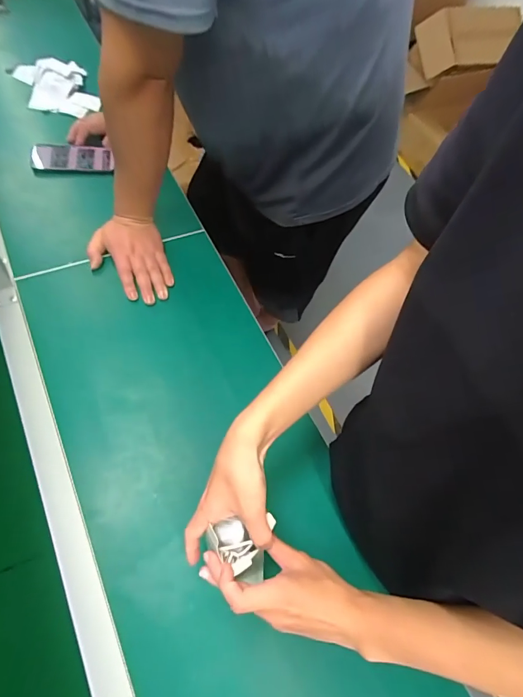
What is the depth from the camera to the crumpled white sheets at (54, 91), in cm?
90.7
